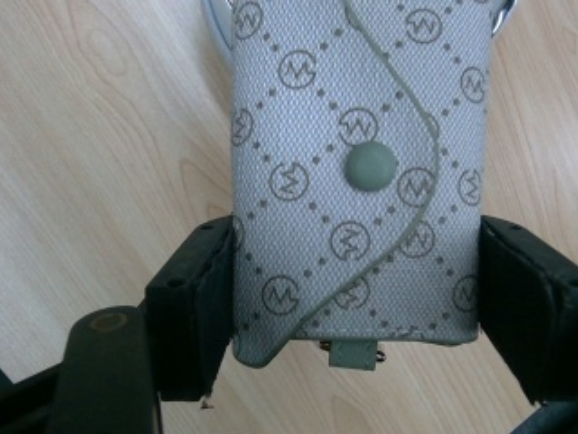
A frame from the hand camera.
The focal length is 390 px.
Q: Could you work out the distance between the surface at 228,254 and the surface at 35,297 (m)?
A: 0.181
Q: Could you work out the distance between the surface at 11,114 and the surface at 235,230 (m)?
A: 0.182
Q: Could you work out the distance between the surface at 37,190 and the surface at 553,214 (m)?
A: 0.334
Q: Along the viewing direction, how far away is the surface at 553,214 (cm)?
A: 27.8
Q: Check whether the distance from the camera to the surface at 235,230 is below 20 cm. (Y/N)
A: Y
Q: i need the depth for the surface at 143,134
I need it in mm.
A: 218
